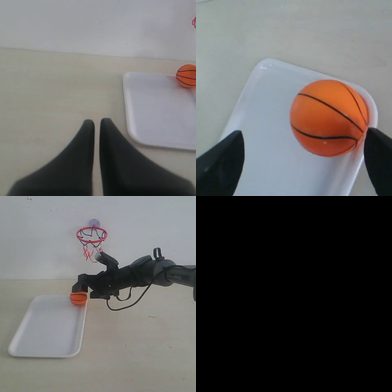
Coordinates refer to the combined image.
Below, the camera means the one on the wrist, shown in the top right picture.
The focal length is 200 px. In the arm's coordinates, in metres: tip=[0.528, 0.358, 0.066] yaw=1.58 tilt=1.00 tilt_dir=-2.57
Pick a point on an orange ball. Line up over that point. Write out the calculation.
Orange ball: pixel (329, 117)
Going straight down, the gripper lands at: (321, 147)
Gap right in the picture ≈ 0.010 m
Gap up in the picture ≈ 0.017 m
Picture right, in the arm's axes = (cos(yaw), sin(yaw)) = (cos(1.58), sin(1.58)) = (-0.009, 1.000)
Picture up, in the arm's axes = (-sin(yaw), cos(yaw)) = (-1.000, -0.009)
Move = gap right × picture right + gap up × picture up = 0.010 × (-0.009, 1.000) + 0.017 × (-1.000, -0.009) = (-0.017, 0.010) m
Target = tip + move = (0.528, 0.358) + (-0.017, 0.010) = (0.511, 0.368) m
Distance to move = √((-0.017)² + 0.010²) = 0.01972 m
Lined up before the move (within 0.02 m)? 0.01972 < 0.02, so yes
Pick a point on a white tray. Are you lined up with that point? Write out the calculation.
White tray: pixel (268, 135)
Going straight down, the gripper lands at: (321, 147)
Gap right in the picture ≈ -0.105 m
Gap up in the picture ≈ 0.030 m
Picture right, in the arm's axes = (cos(yaw), sin(yaw)) = (cos(1.58), sin(1.58)) = (-0.009, 1.000)
Picture up, in the arm's axes = (-sin(yaw), cos(yaw)) = (-1.000, -0.009)
Move = gap right × picture right + gap up × picture up = -0.105 × (-0.009, 1.000) + 0.030 × (-1.000, -0.009) = (-0.029, -0.105) m
Target = tip + move = (0.528, 0.358) + (-0.029, -0.105) = (0.499, 0.253) m
Distance to move = √((-0.029)² + (-0.105)²) = 0.109 m
Lined up (within 0.02 m)? 0.109 ≥ 0.02, so no
